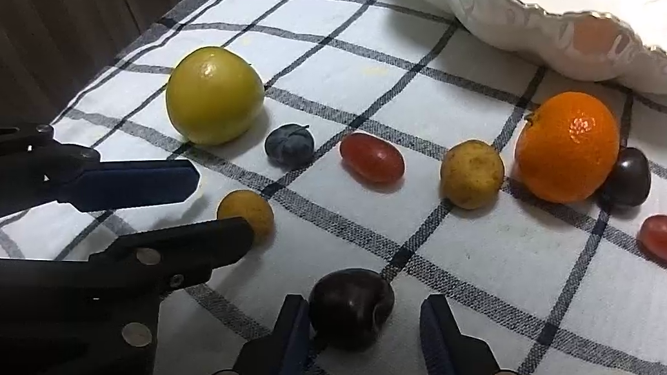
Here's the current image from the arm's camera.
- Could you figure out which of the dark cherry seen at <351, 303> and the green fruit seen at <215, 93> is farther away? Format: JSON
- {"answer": "green fruit"}
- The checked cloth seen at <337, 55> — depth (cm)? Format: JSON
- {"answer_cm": 21.8}
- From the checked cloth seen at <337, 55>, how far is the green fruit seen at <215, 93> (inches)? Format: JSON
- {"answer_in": 3.4}
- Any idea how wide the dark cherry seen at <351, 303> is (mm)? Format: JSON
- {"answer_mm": 24}
